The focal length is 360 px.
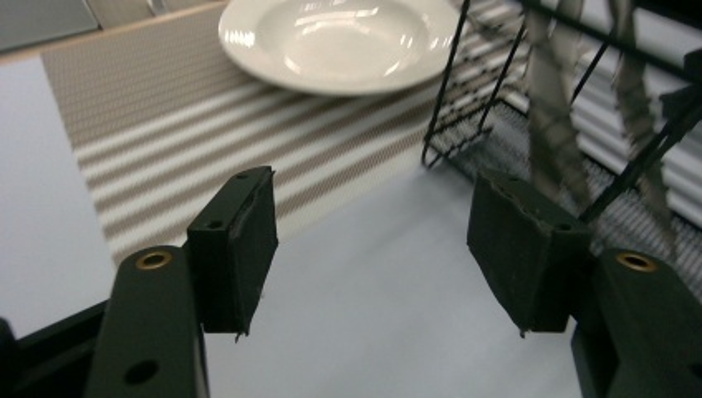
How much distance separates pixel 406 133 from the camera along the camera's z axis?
274 mm

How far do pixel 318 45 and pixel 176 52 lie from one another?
0.13 metres

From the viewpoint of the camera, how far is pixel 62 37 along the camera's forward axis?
1.35m

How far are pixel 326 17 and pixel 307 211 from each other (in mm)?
227

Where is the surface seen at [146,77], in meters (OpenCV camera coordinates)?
(-0.177, -0.106, 0.309)

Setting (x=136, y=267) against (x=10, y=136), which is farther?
(x=10, y=136)

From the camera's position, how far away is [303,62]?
316mm

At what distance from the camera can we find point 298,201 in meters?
0.23

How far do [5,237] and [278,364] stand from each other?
0.605 feet

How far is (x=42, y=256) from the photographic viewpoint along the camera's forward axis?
206 mm

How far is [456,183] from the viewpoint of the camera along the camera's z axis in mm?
245

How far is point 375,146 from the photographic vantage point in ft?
0.87

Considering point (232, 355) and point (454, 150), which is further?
point (454, 150)

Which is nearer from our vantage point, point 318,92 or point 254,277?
point 254,277

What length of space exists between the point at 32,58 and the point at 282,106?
24.2 centimetres

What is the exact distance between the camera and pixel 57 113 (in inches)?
10.98

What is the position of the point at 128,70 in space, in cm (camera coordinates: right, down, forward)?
(-19.7, -11.4, 31.5)

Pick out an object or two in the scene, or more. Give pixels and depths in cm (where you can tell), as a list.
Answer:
- rack (524, 108)
- plate (338, 40): 34.0 cm
